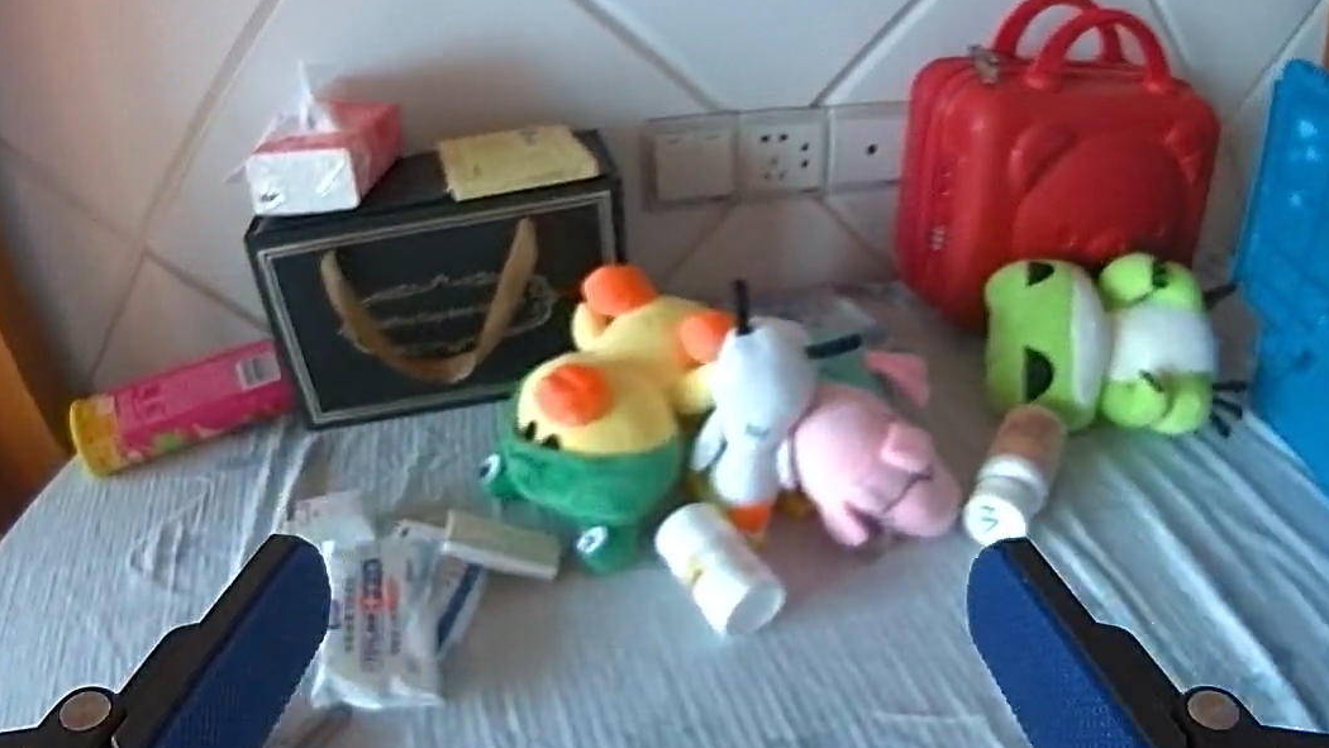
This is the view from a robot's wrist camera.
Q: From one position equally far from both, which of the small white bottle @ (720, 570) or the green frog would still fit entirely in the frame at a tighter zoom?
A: the small white bottle
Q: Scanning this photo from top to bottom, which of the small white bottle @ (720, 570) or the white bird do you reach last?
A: the small white bottle
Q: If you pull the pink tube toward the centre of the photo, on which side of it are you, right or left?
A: right
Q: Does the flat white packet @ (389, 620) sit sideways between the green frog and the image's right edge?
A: no
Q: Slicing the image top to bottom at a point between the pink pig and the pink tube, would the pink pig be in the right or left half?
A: right
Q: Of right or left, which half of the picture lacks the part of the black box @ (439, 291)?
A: right
